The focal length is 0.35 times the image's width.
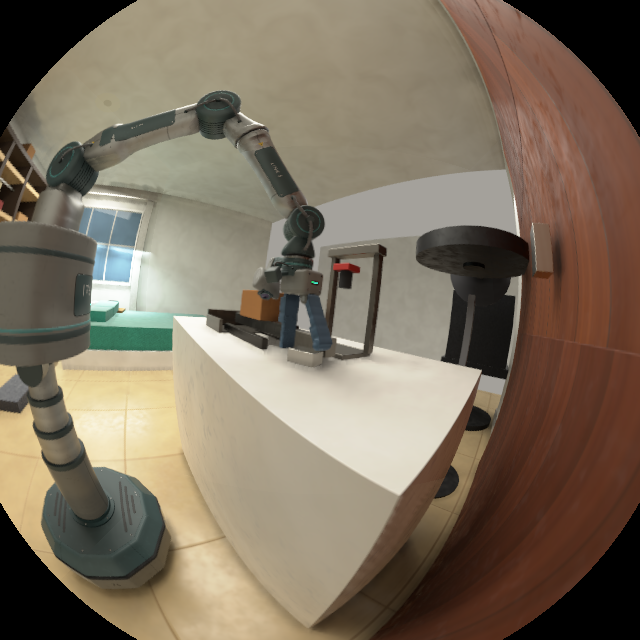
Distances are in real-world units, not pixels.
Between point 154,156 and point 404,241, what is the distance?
5.514 m

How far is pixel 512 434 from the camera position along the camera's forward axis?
1.349 ft

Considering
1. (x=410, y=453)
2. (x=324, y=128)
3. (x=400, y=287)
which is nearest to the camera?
(x=410, y=453)

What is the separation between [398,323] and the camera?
5.160m

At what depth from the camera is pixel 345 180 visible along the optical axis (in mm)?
2928

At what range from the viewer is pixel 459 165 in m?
1.897

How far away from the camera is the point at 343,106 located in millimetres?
1429

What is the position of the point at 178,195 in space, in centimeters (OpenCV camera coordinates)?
(-289.6, -254.8, 339.6)

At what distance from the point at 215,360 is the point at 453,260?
1.093 m

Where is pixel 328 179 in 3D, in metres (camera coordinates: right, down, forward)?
(0.131, -2.171, 2.958)

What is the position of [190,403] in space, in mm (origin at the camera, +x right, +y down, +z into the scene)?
(-410, 264, 586)

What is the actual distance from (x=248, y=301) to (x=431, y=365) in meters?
0.544

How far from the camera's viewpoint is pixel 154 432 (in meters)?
1.014

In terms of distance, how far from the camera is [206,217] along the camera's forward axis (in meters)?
3.988

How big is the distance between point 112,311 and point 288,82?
11.069ft

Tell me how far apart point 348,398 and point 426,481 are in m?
0.153

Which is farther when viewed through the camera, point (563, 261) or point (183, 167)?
point (183, 167)

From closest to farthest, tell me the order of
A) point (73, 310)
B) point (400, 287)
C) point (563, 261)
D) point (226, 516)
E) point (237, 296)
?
1. point (563, 261)
2. point (73, 310)
3. point (226, 516)
4. point (237, 296)
5. point (400, 287)

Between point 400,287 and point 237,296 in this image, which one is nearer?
point 237,296

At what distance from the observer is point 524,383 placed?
46.9cm

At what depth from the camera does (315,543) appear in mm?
166

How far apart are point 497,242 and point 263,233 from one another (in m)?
5.181

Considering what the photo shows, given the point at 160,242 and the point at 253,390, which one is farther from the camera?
the point at 160,242
